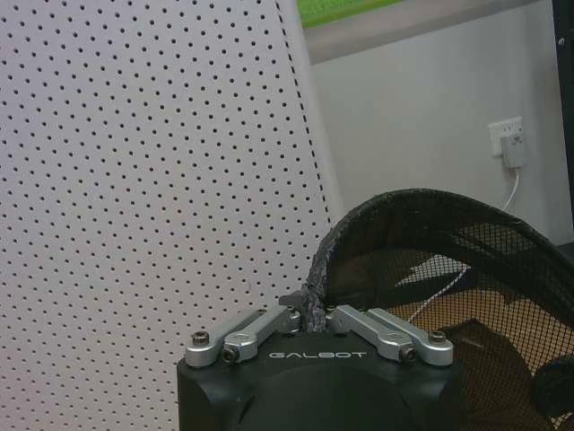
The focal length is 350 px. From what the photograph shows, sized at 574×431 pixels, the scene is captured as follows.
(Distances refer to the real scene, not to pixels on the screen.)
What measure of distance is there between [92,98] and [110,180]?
92 mm

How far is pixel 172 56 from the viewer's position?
1.263 feet

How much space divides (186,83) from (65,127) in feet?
0.48

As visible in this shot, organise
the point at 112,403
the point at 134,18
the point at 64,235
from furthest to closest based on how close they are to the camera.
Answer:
the point at 112,403 → the point at 64,235 → the point at 134,18

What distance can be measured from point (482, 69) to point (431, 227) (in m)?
0.79

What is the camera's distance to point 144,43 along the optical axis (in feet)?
1.25

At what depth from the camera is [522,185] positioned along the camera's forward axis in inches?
36.28

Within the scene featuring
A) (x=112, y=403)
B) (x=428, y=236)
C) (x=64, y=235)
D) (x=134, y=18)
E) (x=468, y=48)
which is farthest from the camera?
(x=468, y=48)

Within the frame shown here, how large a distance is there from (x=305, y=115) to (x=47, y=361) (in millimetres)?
452

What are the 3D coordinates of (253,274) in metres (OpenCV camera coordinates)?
(-0.042, 0.066, 0.435)

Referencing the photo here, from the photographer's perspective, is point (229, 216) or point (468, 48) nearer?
point (229, 216)

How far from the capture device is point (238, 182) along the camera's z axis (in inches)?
16.26

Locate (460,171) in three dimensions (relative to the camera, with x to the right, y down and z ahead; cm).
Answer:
(45.2, -12.9, 91.7)

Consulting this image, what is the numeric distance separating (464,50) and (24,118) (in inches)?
35.96

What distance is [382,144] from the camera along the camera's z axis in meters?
0.91

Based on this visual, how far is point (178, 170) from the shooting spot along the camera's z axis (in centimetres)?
40.9

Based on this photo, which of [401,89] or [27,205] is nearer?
[27,205]

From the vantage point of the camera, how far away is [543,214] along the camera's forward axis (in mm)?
935

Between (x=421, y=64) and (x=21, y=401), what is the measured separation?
1008mm

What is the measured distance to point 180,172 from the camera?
16.14 inches

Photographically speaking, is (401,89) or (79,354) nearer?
(79,354)

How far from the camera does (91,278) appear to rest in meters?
0.43

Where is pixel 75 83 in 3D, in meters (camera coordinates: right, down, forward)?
(-0.235, -0.151, 0.389)
